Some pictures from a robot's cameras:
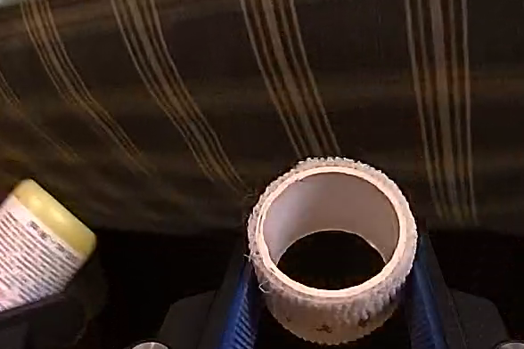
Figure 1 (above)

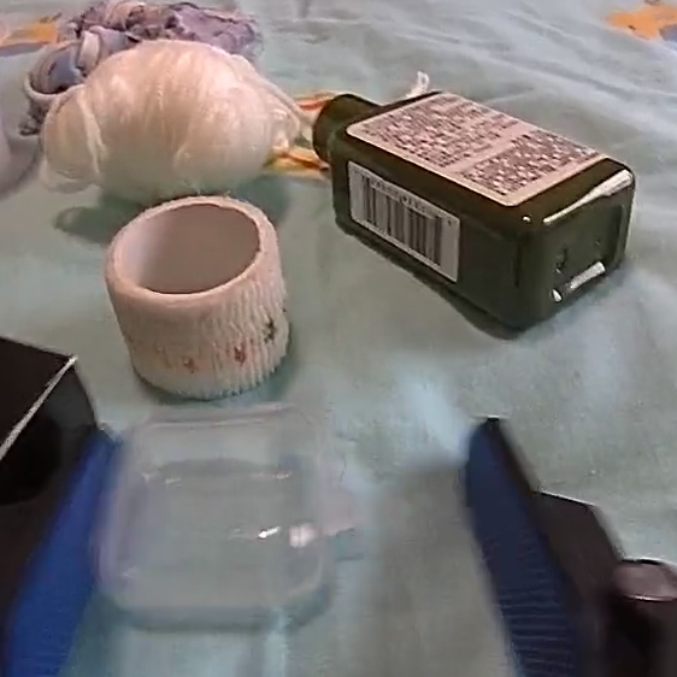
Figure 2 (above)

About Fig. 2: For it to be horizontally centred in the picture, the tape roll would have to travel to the right.
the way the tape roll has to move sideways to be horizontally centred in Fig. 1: left.
